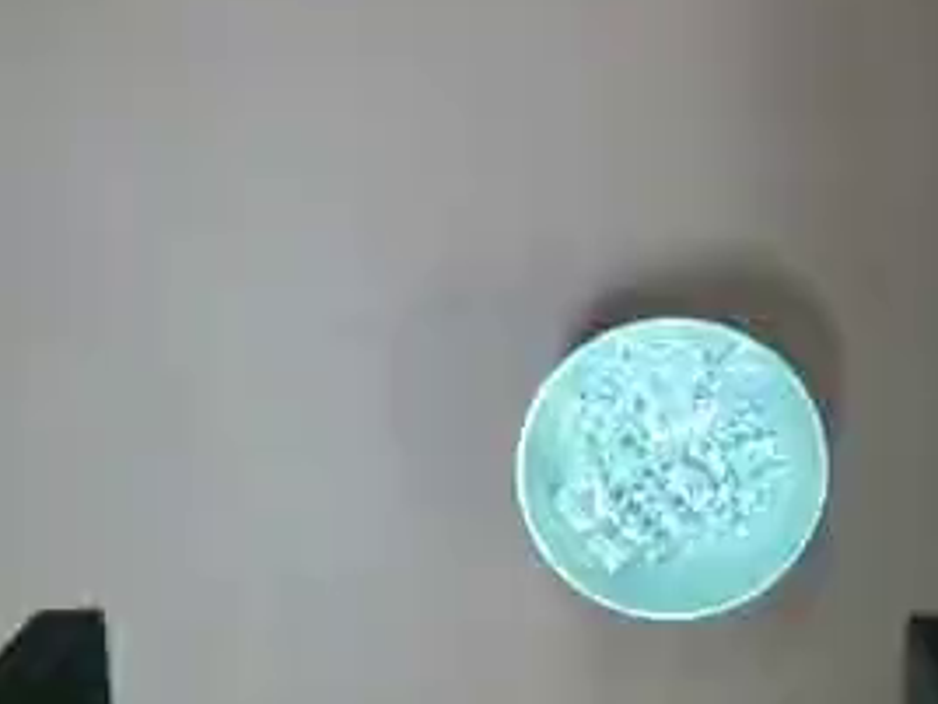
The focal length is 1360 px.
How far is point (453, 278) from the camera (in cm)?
63.7
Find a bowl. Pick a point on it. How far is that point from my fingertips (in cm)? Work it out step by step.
Where the fingertips would meet: at (515, 635), depth: about 15.6 cm
Bowl: at (771, 541), depth: about 61.2 cm
Forward = object depth - fingertip depth = 61.2 - 15.6 = 45.6 cm
Right of the fingertips: about 9.2 cm
Down from the fingertips: about 10.6 cm
Total distance = sqrt(forward^2 + right^2 + down^2) = sqrt(45.6^2 + 9.2^2 + 10.6^2) = 47.7 cm
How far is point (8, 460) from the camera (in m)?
0.65
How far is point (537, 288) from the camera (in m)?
0.64
